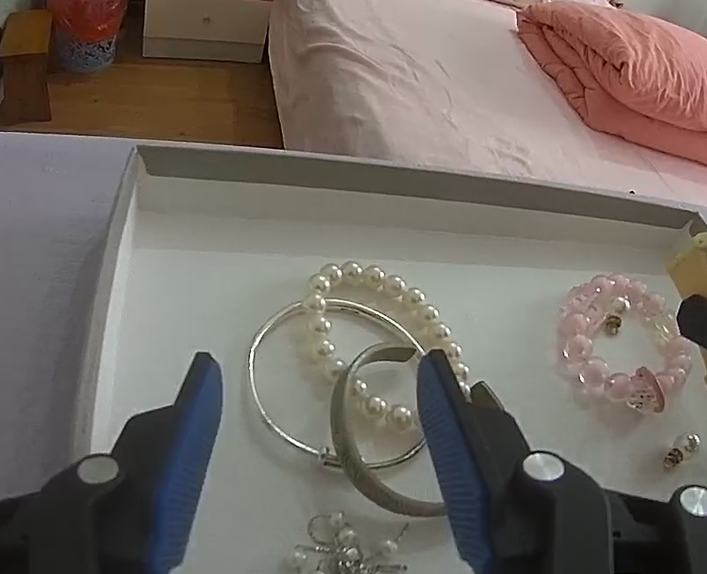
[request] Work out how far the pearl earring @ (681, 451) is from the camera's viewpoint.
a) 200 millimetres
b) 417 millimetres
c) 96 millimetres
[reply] a) 200 millimetres
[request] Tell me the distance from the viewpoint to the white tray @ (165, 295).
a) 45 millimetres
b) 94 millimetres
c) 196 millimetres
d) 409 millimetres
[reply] c) 196 millimetres
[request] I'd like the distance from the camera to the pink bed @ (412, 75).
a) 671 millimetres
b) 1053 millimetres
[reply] b) 1053 millimetres
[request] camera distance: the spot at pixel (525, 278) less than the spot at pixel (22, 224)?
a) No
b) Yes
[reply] a) No
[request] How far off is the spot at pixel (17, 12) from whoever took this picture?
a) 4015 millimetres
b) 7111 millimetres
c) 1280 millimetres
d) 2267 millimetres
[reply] c) 1280 millimetres
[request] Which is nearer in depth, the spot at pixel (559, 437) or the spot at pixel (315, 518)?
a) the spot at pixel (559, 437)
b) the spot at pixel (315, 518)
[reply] b) the spot at pixel (315, 518)
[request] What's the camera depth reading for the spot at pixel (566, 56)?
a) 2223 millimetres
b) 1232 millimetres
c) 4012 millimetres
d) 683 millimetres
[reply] b) 1232 millimetres
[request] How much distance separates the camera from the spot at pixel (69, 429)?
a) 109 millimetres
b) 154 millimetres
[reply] b) 154 millimetres
